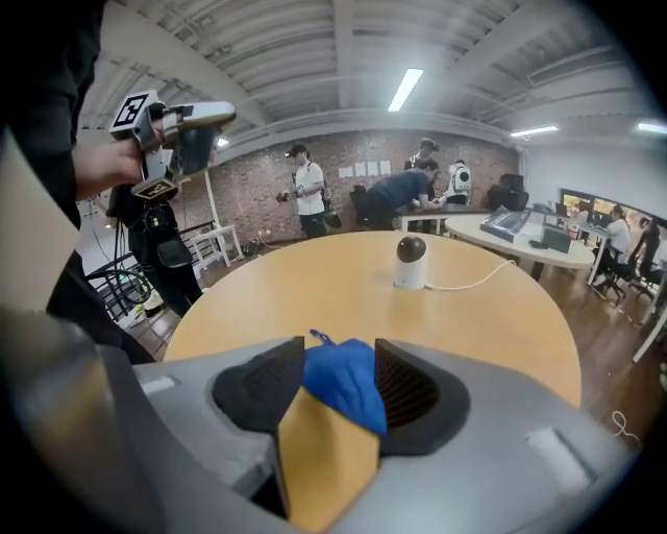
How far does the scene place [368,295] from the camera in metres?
0.331

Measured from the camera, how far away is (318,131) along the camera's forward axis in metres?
2.624

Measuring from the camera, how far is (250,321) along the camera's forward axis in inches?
11.43

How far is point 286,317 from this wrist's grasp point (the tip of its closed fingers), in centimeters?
22.0

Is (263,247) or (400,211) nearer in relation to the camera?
(400,211)

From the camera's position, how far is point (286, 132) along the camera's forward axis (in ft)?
8.607

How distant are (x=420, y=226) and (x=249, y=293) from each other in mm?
2380

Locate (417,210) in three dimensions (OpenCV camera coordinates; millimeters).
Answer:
(796, -538, 1428)

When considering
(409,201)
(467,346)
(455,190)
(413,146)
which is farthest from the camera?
(413,146)

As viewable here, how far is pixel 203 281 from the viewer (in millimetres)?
2305

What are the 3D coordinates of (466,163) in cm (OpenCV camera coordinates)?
(298.6, -234.2, 264.8)

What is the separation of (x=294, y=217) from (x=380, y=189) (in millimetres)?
2550

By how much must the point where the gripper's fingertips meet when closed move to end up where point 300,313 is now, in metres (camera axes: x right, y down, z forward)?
(-0.069, 0.048, 0.197)

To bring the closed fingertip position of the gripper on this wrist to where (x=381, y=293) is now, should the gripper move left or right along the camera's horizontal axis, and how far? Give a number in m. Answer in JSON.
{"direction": "right", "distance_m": 0.103}

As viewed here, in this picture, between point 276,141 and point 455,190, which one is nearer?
point 455,190

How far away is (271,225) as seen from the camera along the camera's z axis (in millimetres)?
3504

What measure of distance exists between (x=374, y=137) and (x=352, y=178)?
100.9 centimetres

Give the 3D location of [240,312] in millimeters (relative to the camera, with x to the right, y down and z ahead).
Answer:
(-228, 114, 321)

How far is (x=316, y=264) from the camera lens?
20.41 inches

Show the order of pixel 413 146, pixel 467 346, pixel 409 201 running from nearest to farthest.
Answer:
pixel 467 346, pixel 409 201, pixel 413 146

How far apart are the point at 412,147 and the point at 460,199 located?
1.522 m

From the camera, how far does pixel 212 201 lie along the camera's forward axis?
3109 mm

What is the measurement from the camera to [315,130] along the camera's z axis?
261.5 cm

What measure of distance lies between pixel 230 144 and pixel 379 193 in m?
3.639

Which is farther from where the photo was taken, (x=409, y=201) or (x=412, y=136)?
(x=412, y=136)

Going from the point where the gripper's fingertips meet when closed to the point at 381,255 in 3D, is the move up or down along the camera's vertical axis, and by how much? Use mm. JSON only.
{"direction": "up", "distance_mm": 83}

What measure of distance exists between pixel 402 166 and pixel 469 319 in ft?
11.813
